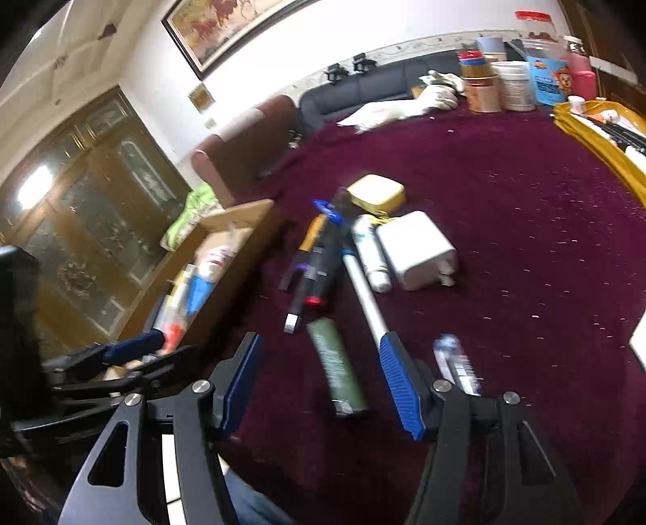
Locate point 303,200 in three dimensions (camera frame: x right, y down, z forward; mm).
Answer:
(-28, -110, 374)

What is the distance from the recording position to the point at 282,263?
10.74 inches

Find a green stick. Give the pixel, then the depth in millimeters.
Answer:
(337, 370), 156 millimeters

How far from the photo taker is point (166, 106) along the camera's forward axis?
6.604 ft

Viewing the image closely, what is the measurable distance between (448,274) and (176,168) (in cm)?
362.6

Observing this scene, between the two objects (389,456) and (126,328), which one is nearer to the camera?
(389,456)

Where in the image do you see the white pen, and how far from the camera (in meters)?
(363, 299), 0.192 meters

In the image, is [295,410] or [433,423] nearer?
[433,423]

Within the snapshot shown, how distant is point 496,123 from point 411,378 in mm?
467

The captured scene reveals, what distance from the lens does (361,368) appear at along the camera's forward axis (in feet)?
0.525

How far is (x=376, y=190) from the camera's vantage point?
0.272m

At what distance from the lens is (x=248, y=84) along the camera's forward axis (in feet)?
5.416

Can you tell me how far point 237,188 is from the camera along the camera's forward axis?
1.407m

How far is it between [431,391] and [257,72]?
7.645 ft

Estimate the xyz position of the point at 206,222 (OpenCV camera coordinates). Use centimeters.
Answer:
(-21.6, -9.1, 42.1)

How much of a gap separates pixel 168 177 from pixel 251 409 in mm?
3506

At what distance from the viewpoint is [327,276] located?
8.65 inches

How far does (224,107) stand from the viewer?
1913mm

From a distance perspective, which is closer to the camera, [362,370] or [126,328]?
[362,370]
